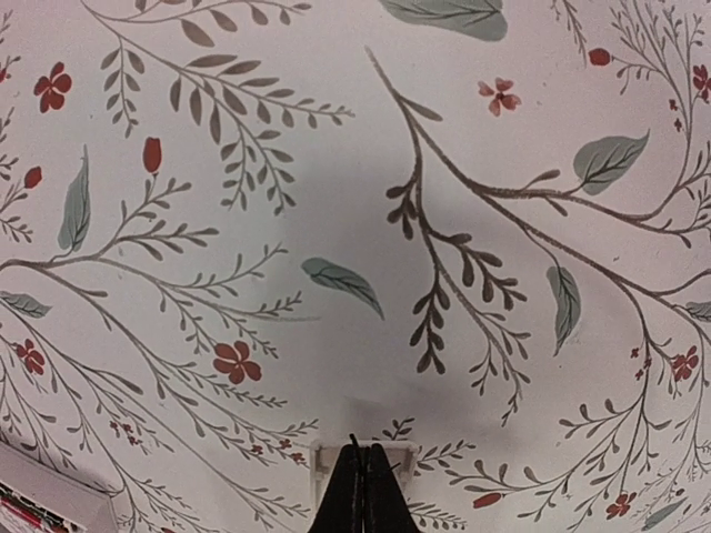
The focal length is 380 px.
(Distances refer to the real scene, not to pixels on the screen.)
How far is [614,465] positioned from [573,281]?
0.296 ft

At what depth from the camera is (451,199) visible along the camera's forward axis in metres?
0.09

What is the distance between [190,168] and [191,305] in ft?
0.12

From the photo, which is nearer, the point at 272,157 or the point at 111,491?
the point at 272,157

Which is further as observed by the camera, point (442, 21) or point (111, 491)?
point (111, 491)

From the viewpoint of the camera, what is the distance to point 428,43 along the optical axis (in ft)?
0.28

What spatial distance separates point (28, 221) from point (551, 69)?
6.55 inches

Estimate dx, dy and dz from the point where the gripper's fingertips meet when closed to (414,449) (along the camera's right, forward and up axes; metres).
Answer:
(0.017, 0.016, -0.006)

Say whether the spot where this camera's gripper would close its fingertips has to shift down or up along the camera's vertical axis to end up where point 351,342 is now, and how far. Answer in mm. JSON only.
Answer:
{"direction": "up", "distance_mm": 31}

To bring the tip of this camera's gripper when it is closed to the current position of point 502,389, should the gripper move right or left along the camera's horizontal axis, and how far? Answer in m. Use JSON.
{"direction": "right", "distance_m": 0.043}

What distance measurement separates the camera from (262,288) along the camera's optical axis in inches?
3.83

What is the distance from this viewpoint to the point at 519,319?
0.10 meters

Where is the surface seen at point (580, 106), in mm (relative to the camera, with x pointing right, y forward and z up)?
(62, 87, 44)

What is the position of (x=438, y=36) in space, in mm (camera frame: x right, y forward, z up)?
(21, 83, 58)

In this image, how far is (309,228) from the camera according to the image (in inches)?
3.70

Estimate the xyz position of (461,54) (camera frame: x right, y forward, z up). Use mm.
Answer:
(27, 84, 53)

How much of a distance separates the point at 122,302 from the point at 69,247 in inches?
1.01

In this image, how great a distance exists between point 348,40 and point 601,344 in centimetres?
11.6

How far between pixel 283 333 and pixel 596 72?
11.6 cm

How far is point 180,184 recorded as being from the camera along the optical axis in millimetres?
91

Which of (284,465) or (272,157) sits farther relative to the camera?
(284,465)

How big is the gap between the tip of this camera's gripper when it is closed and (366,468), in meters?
0.01

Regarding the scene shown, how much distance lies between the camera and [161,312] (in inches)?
3.88

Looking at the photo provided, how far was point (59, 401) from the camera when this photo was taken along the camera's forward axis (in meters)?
0.11

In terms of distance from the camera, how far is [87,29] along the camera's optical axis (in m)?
0.08
